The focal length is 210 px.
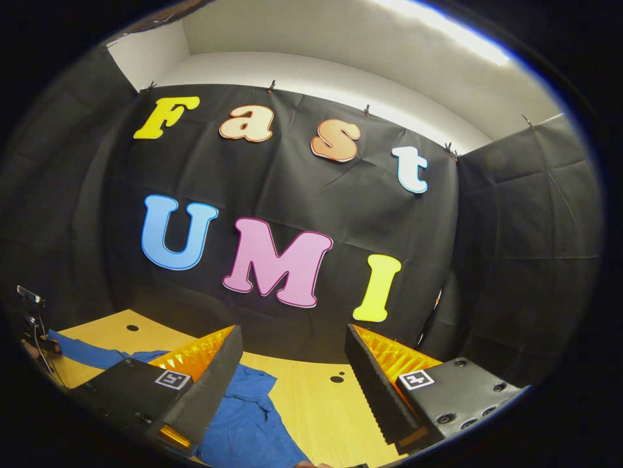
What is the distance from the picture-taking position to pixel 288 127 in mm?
777

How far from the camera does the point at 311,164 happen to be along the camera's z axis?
77.5cm

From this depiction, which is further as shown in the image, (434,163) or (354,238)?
(434,163)

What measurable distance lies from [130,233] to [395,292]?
1.138 m

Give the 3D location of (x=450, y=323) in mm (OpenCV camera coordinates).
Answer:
(648, 443, 702)

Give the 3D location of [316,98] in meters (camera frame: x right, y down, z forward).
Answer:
(0.049, -0.789, 0.856)

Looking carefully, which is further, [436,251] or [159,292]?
[436,251]

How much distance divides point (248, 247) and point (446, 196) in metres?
0.988

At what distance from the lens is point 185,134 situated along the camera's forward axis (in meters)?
0.678

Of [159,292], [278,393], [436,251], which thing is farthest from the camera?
[436,251]

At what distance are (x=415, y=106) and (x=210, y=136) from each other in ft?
4.371

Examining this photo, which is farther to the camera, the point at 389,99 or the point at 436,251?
the point at 389,99

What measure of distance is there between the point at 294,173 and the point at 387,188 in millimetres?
396

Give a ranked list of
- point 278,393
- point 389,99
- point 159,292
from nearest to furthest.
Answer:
point 278,393, point 159,292, point 389,99

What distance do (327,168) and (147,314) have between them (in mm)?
1049

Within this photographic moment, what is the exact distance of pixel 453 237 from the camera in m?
0.871

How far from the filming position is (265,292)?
2.245 ft

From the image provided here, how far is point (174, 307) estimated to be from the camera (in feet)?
2.131

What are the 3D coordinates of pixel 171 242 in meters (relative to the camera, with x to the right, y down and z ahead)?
(-0.522, 0.031, 0.648)

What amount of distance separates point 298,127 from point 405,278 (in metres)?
0.851

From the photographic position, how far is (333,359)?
2.413 feet

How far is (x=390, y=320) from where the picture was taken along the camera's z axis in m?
0.764

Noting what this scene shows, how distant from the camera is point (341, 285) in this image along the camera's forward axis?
2.412ft
